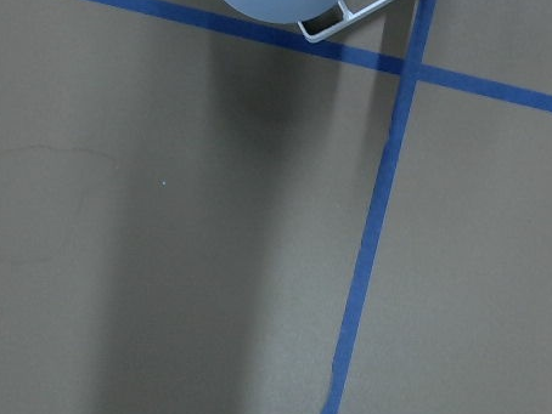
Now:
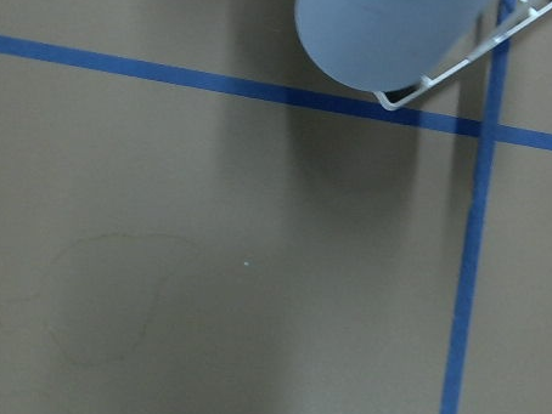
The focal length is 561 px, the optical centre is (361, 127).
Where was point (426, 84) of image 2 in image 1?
[346, 18]
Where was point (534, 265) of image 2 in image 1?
[443, 203]
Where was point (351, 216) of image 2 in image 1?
[267, 144]
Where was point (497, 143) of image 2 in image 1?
[418, 83]
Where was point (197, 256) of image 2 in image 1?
[117, 172]
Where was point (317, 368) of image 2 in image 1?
[226, 282]
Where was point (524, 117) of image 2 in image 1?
[449, 57]
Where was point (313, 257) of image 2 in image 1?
[227, 181]
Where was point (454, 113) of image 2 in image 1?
[376, 49]
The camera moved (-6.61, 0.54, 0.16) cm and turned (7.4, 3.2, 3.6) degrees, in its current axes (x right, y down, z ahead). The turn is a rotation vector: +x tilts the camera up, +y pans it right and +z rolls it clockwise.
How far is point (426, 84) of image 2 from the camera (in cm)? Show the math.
In image 1: (346, 18)
Lens distortion: small
Without the rotation = (346, 18) rotated by (-7.4, -3.2, -3.6) degrees = (311, 94)
Parallax in x = 311 - 426 = -115 px
Pixels from centre = 311 - 361 = -50 px
Depth = (focal length * move right - pixels from centre * move ahead) / parallax = (561 * (-6.61) - (-50) * 0.16) / (-115) = (-3708.21 - (-8)) / (-115) = -3700.21 / (-115) = 32.2 cm
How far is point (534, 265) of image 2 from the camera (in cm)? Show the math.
In image 1: (443, 203)
Lens distortion: small
Without the rotation = (443, 203) rotated by (-7.4, -3.2, -3.6) degrees = (420, 273)
Parallax in x = 420 - 534 = -114 px
Pixels from centre = 420 - 361 = 59 px
Depth = (focal length * move right - pixels from centre * move ahead) / parallax = (561 * (-6.61) - 59 * 0.16) / (-114) = (-3708.21 - 9.44) / (-114) = -3717.65 / (-114) = 32.6 cm
